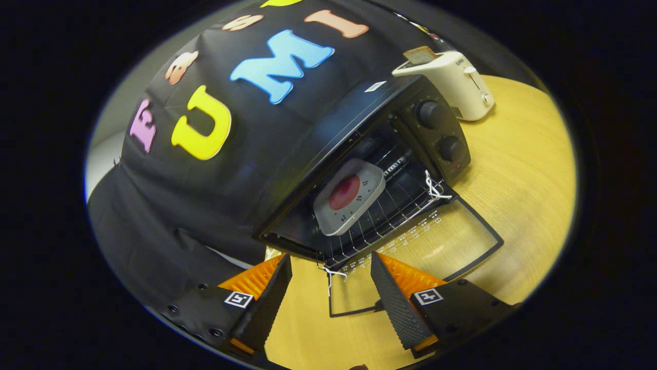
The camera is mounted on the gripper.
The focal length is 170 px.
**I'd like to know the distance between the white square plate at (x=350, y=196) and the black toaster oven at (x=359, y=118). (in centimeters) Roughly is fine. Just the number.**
15

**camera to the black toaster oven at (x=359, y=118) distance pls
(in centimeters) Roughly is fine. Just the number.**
15

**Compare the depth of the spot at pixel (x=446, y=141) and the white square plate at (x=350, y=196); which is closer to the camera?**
spot at pixel (x=446, y=141)

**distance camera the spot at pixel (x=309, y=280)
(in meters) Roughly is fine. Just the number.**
0.28

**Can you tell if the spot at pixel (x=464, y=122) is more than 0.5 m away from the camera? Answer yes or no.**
no

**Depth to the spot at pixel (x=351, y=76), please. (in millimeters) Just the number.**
485

